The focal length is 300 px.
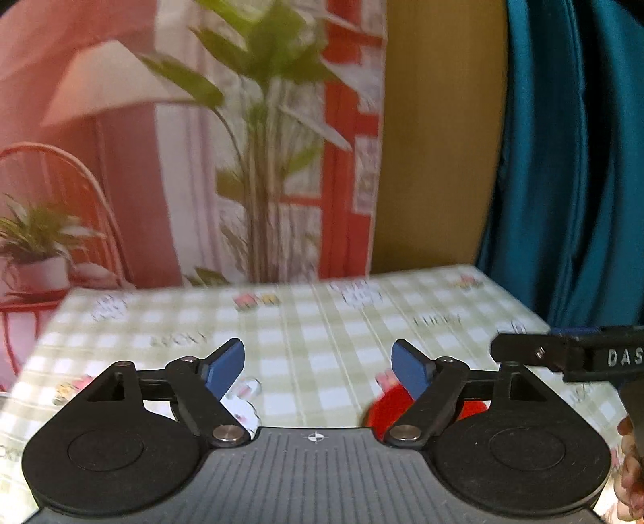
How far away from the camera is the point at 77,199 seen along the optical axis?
1.256 ft

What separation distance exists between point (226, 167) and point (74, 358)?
395mm

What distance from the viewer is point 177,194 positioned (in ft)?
1.521

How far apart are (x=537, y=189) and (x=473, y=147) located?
0.173m

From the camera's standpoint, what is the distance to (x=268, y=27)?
0.376 m

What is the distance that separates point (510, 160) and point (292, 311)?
536 mm

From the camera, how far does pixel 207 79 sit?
38.9 centimetres

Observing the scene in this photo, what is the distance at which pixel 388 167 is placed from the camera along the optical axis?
1.731 feet

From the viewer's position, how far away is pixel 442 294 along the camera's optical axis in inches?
20.99

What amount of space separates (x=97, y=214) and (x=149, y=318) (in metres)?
0.205

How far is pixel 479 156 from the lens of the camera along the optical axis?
1.747 ft

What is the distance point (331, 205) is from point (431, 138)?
229 millimetres

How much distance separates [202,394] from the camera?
0.237ft

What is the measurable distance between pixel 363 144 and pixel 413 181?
4.69 inches

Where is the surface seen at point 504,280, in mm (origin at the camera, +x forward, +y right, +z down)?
(600, 432, 49)

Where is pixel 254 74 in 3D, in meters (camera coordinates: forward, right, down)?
(0.411, -0.102, -0.298)

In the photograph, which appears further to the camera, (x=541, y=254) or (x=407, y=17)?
(x=541, y=254)

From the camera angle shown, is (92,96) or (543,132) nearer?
(92,96)

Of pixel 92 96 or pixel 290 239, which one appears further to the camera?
pixel 290 239

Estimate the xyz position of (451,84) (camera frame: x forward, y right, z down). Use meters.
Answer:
(0.452, 0.251, -0.327)

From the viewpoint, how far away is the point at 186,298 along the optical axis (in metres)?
0.490
